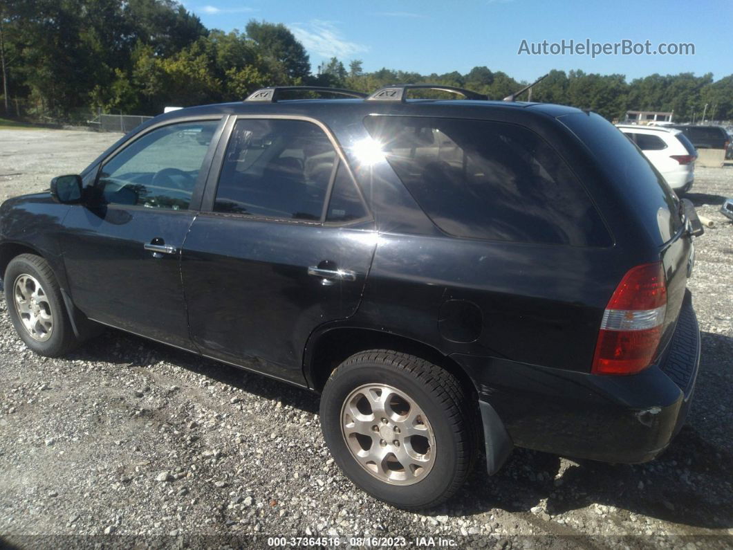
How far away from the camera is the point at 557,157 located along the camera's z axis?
7.88ft

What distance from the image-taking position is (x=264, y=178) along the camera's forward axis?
10.5ft

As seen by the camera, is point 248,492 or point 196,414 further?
point 196,414

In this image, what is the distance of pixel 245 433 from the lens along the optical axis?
3443mm

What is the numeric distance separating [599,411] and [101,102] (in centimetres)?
5584

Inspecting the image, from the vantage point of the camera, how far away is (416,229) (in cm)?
260

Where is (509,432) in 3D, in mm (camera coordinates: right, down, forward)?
(619, 680, 2496)

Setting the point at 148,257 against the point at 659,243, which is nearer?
the point at 659,243

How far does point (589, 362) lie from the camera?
2.27 meters

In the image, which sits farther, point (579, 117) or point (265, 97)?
point (265, 97)

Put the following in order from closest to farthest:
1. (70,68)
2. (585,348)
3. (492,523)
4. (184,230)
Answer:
(585,348) → (492,523) → (184,230) → (70,68)

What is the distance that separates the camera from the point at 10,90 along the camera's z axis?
5509cm

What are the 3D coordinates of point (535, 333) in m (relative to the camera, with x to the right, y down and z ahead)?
(0.68, 0.24, 2.32)

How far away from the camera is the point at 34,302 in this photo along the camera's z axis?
4.30 meters

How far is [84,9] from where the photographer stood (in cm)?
6450

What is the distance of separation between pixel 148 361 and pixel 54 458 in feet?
4.02

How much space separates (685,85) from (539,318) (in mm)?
90962

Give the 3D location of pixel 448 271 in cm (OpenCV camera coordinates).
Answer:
(35, -1, 247)

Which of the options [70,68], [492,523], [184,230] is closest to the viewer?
[492,523]

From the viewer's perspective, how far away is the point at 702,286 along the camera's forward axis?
6.46 metres

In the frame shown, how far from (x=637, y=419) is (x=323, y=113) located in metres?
2.06

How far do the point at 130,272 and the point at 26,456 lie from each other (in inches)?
46.3

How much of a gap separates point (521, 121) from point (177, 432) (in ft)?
8.50
